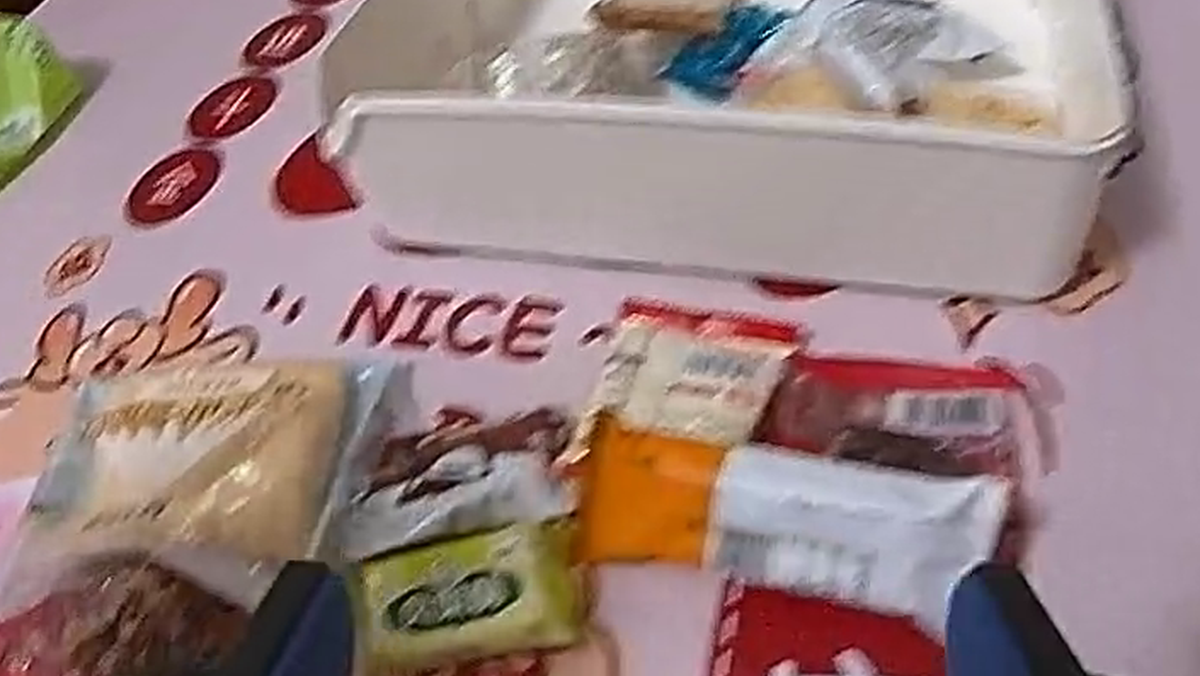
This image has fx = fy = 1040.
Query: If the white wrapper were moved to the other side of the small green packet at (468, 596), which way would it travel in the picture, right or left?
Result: left
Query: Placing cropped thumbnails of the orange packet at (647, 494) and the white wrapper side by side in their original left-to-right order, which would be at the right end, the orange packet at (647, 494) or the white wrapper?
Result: the white wrapper
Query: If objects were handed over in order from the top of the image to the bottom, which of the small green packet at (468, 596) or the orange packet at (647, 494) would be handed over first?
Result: the orange packet
